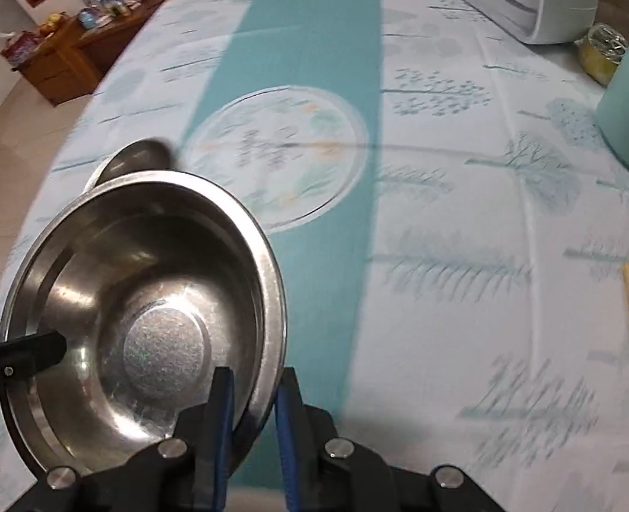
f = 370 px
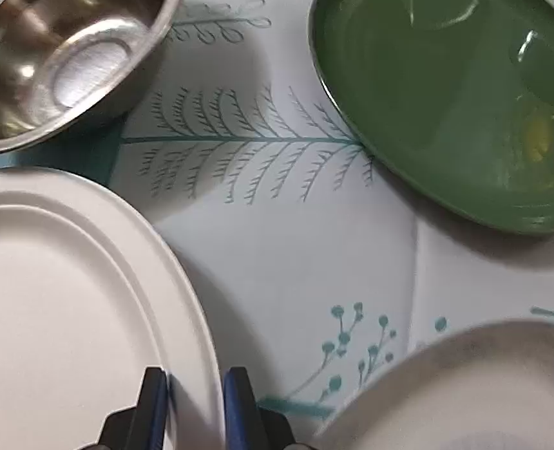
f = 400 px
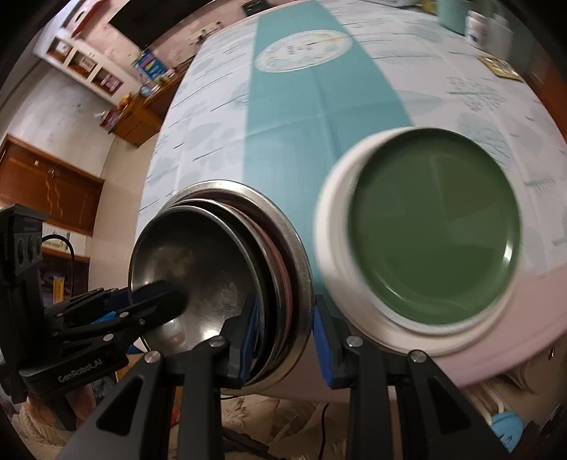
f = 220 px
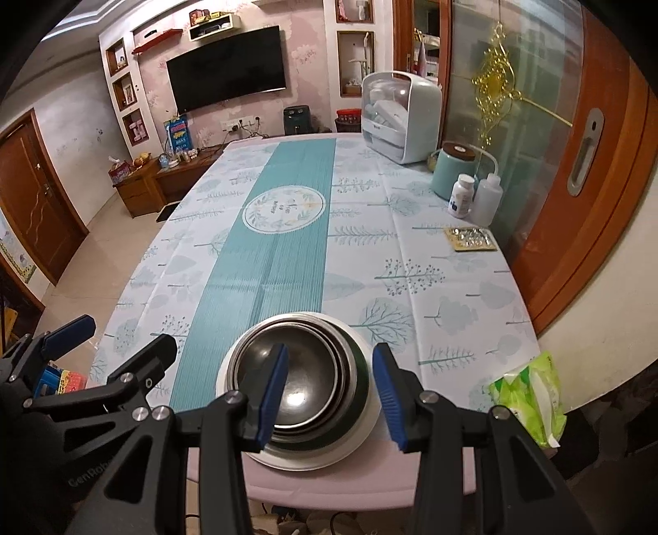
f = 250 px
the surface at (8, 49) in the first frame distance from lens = 141 centimetres.
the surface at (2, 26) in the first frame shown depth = 195 centimetres.
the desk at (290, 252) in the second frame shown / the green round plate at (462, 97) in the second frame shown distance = 12 centimetres.
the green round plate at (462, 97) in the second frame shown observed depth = 17 centimetres.
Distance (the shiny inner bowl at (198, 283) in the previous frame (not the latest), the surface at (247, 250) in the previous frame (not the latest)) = 7 centimetres.
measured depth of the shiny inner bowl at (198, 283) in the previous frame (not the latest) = 15 centimetres.
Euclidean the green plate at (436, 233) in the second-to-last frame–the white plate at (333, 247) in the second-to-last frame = 10 centimetres.
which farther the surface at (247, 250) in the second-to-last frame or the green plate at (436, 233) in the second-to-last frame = The green plate at (436, 233) in the second-to-last frame.
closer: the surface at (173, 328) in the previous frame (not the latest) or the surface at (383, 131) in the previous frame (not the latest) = The surface at (173, 328) in the previous frame (not the latest).
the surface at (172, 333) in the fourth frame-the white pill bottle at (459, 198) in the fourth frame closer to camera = The surface at (172, 333) in the fourth frame.
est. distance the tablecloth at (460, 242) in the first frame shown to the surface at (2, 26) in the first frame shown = 408 centimetres.
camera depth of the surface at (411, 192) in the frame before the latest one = 17 centimetres.
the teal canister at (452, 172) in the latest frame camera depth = 52 centimetres.
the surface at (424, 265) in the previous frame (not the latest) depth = 15 centimetres.
